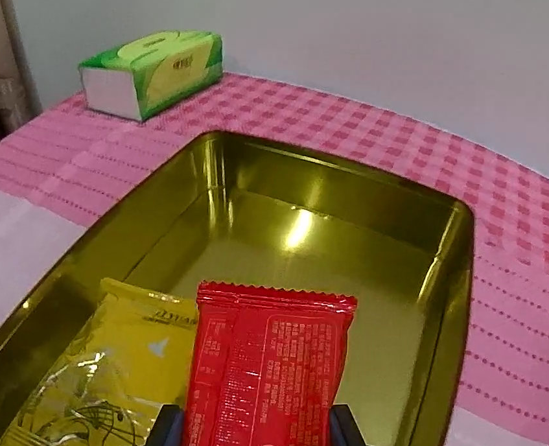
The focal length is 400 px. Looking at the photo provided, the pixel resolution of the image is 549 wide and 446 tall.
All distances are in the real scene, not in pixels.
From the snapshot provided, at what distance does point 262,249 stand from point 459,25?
0.297 metres

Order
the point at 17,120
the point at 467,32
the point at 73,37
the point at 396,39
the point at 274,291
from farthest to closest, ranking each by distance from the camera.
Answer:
the point at 17,120, the point at 73,37, the point at 396,39, the point at 467,32, the point at 274,291

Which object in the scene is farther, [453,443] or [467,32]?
[467,32]

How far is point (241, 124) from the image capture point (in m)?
0.370

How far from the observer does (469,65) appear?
34.2cm

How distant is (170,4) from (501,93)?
16.02 inches

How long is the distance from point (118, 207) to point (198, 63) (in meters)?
0.272

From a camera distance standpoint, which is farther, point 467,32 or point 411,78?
point 411,78

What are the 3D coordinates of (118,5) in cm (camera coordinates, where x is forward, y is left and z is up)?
(50.1, 21.9, 33.8)

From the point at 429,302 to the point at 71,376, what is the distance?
188 millimetres

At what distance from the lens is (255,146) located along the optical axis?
0.252m

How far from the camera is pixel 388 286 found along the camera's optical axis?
0.222m

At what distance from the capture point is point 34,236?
25.1 cm

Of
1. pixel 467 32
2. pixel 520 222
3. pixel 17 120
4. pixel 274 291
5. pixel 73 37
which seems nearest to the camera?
pixel 274 291

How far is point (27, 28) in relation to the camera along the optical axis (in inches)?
24.36

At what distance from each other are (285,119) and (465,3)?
21.7 centimetres

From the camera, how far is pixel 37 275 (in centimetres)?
22.3

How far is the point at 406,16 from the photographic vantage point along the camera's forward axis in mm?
348

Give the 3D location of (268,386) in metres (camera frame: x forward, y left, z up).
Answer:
(0.113, 0.002, -0.049)

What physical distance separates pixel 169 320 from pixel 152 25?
0.487 m

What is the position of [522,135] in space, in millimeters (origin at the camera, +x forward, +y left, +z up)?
(347, -250, 103)

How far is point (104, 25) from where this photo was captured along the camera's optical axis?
1.760 feet

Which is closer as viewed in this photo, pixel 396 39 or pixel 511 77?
pixel 511 77
